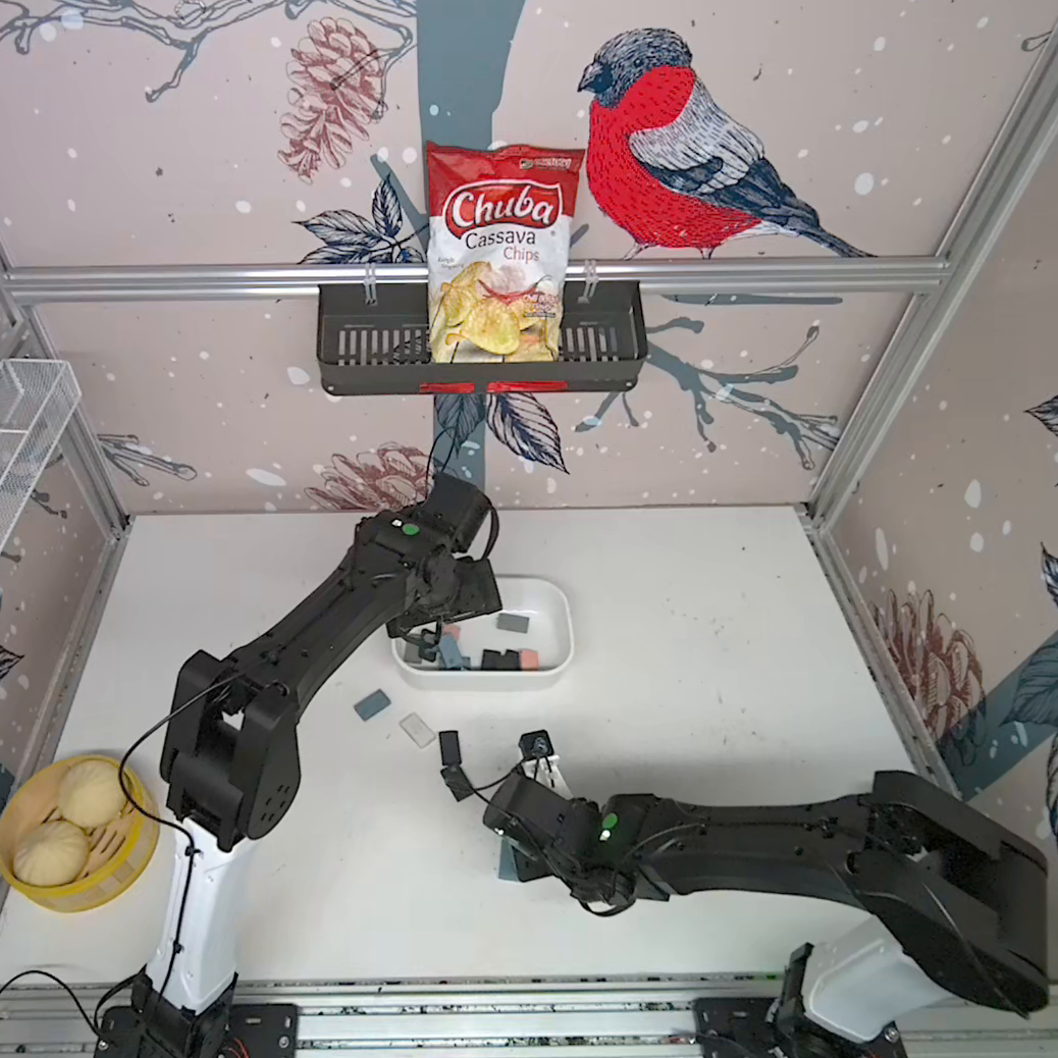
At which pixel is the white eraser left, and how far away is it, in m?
(412, 724), 0.978 m
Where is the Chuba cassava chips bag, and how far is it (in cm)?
(500, 217), 86.4 cm
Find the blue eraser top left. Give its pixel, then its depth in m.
(373, 702), 0.999 m
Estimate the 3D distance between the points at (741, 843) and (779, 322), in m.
0.80
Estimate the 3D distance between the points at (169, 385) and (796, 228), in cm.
88.0
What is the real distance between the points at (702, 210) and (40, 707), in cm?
110.7
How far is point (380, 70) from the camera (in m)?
0.81
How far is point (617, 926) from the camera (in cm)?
83.0
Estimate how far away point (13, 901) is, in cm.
83.5
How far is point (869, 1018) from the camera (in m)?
0.59
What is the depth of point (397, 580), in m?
0.64
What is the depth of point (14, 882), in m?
0.81
